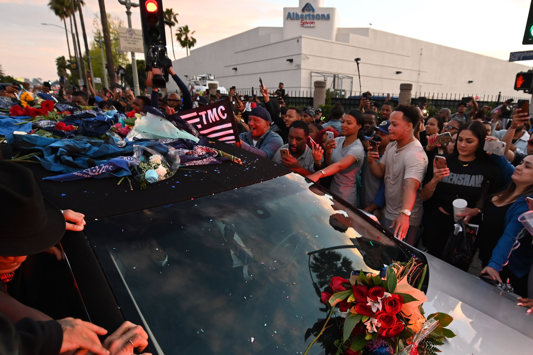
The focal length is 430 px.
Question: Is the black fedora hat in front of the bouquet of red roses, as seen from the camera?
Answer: yes

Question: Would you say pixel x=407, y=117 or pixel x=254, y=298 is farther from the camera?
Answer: pixel x=407, y=117

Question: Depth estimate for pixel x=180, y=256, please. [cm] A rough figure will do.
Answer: 140 cm

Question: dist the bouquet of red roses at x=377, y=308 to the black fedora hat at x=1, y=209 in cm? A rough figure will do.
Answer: 107 cm

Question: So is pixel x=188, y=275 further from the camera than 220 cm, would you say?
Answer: no

